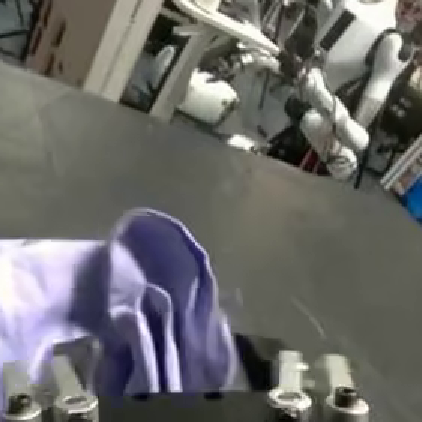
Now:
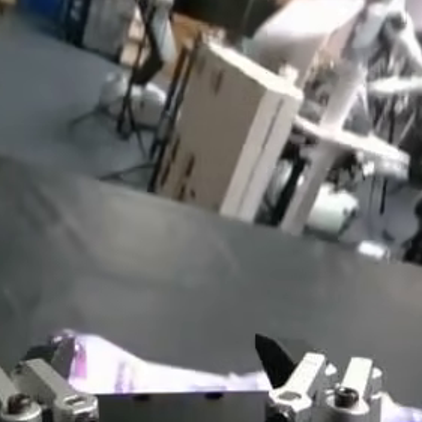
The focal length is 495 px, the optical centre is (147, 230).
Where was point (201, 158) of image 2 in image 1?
[71, 26]
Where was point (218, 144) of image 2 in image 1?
[87, 11]
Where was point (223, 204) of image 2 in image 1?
[86, 81]
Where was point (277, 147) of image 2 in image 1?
[146, 20]
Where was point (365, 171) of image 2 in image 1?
[243, 62]
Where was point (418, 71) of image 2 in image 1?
out of view
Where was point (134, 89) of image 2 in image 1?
out of view
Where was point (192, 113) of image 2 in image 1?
out of view
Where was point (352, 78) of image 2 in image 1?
out of view
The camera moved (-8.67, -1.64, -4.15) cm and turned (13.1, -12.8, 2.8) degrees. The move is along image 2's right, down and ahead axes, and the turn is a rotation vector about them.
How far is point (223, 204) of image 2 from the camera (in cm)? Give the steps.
In image 1: (86, 81)
Lens distortion: small
With the camera's turn undone = (86, 81) rotated by (-13.1, 12.8, -2.8) degrees = (194, 199)
Parallax in x = 194 − 223 = -29 px
Pixels from centre = 194 − 147 = 47 px
Depth = (focal length × move right − pixels from centre × move ahead) / parallax = (495 × (-8.67) − 47 × (-4.15)) / (-29) = (-4291.65 − (-195.05)) / (-29) = -4096.6 / (-29) = 141.3 cm
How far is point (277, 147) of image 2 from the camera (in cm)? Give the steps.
In image 1: (146, 20)
Lens distortion: small
With the camera's turn undone = (146, 20) rotated by (-13.1, 12.8, -2.8) degrees = (248, 139)
Parallax in x = 248 − 277 = -29 px
Pixels from centre = 248 − 147 = 101 px
Depth = (focal length × move right − pixels from centre × move ahead) / parallax = (495 × (-8.67) − 101 × (-4.15)) / (-29) = (-4291.65 − (-419.15)) / (-29) = -3872.5 / (-29) = 133.5 cm
